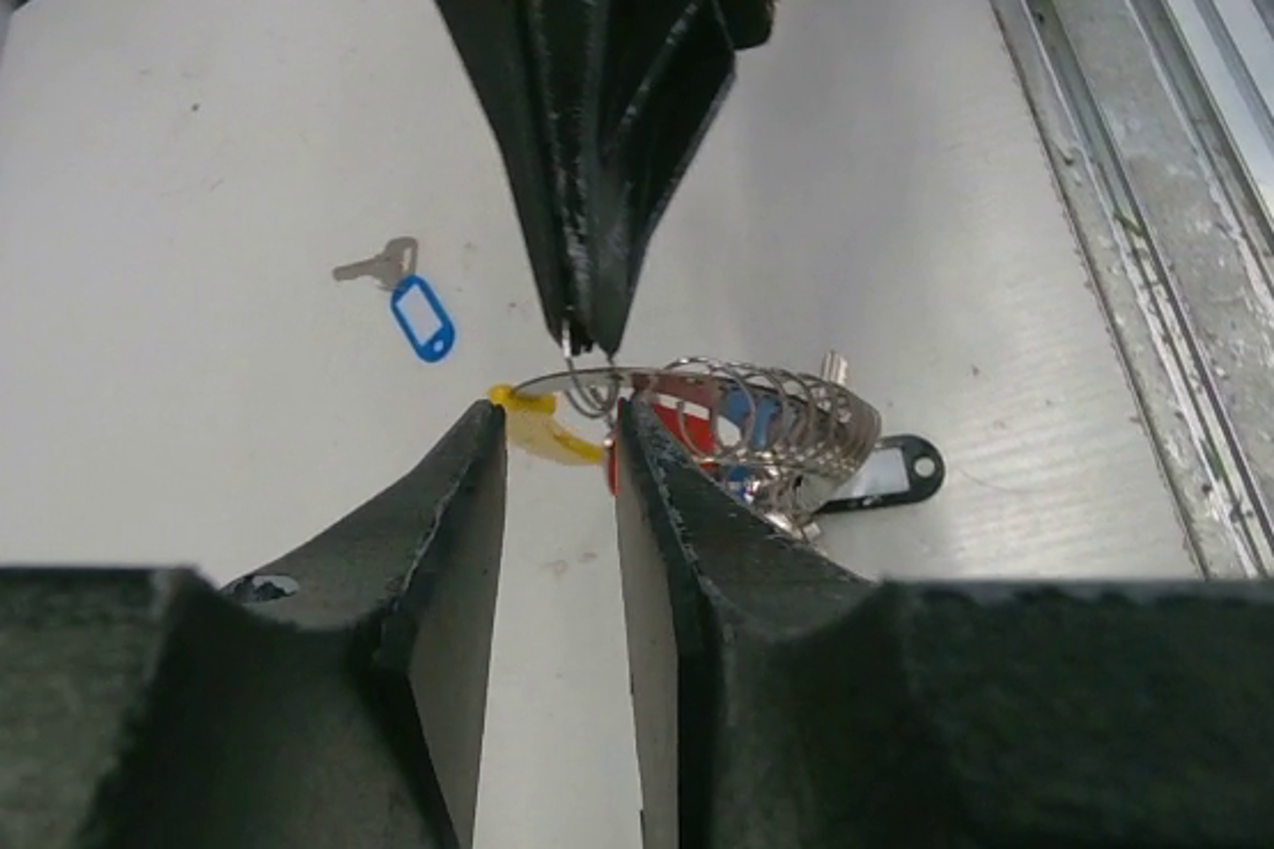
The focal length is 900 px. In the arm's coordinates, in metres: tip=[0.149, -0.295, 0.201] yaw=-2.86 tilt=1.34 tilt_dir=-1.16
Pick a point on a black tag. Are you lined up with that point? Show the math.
Black tag: at (889, 473)
Spot straight below the gripper: (841, 569)
Gap right in the image ≈ 0.020 m
Gap up in the image ≈ 0.029 m
Image right, in the arm's axes = (cos(yaw), sin(yaw)) = (cos(-2.86), sin(-2.86)) = (-0.961, -0.278)
Image up, in the arm's axes = (-sin(yaw), cos(yaw)) = (0.278, -0.961)
Move = gap right × image right + gap up × image up = 0.020 × (-0.961, -0.278) + 0.029 × (0.278, -0.961) = (-0.011, -0.033) m
Goal = tip + move = (0.149, -0.295) + (-0.011, -0.033) = (0.138, -0.328) m
Length of the move = √((-0.011)² + (-0.033)²) = 0.035 m
Lined up (within 0.02 m)? 0.035 ≥ 0.02, so no
